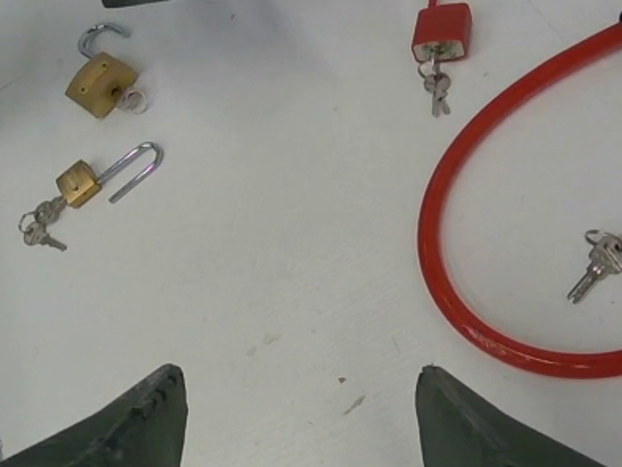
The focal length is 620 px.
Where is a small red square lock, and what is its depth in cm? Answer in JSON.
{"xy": [442, 34], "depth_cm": 38.4}
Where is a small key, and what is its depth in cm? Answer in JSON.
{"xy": [35, 236], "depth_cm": 46.8}
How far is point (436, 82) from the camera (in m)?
0.394
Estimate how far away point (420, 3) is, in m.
0.422
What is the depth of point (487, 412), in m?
0.112
